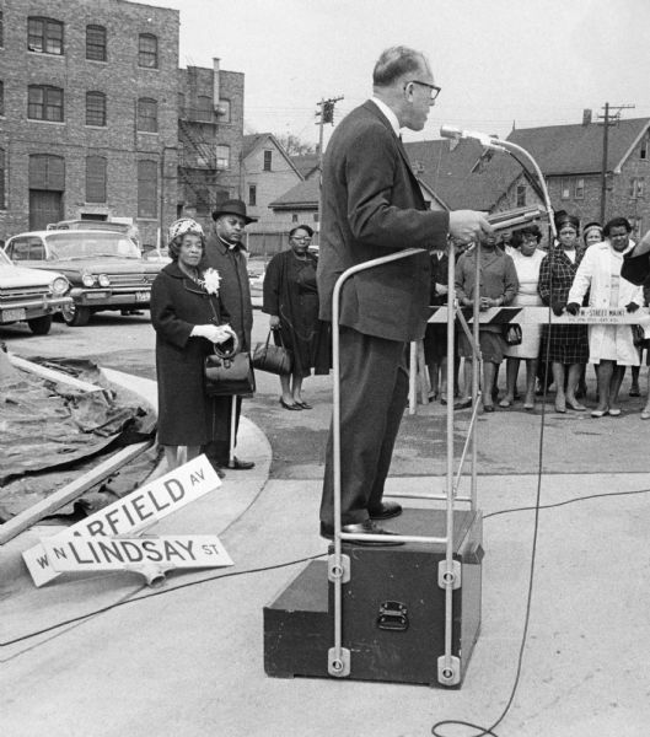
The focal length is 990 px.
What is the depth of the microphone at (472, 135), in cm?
369.7
